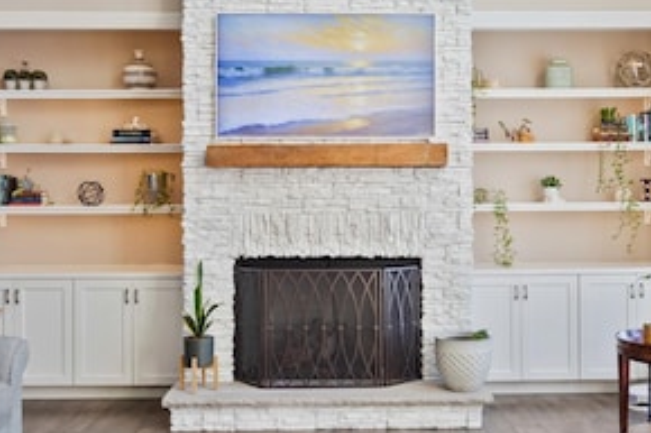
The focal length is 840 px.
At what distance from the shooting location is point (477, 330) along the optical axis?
17.4 ft

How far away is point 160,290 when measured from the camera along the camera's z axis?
5448mm

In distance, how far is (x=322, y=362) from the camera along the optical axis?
510 cm

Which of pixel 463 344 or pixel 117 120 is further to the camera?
pixel 117 120

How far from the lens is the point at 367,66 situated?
519cm

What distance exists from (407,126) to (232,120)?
1084 mm

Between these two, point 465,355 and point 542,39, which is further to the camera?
point 542,39

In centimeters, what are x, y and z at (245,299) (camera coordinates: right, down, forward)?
(-48, 51, 521)

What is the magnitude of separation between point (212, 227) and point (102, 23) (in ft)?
5.22

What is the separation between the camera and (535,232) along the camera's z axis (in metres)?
6.06

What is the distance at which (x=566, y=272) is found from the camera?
5441 mm

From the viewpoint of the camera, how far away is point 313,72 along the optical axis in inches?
205

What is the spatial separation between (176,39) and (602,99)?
310 cm

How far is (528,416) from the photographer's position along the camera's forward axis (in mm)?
5046

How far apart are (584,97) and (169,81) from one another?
9.73ft

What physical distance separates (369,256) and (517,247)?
53.8 inches

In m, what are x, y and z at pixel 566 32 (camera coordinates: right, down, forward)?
(1.74, -1.33, 5.99)

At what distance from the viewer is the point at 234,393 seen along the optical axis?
4939 millimetres

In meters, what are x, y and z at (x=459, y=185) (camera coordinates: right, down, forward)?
(0.83, -0.20, 5.23)

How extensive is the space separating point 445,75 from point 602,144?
1.36 meters
